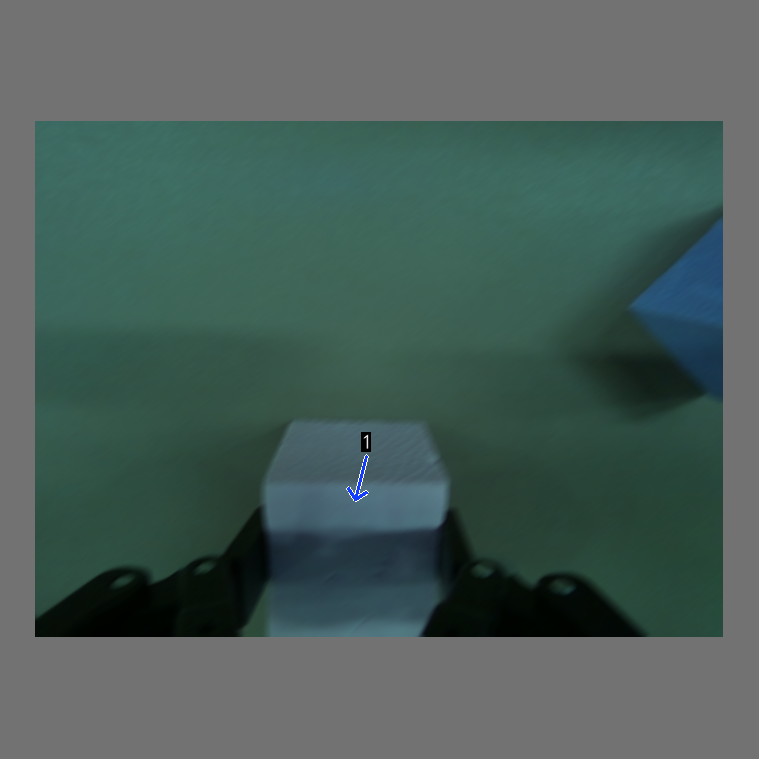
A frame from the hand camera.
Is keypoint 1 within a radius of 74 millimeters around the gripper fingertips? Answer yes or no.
Yes.
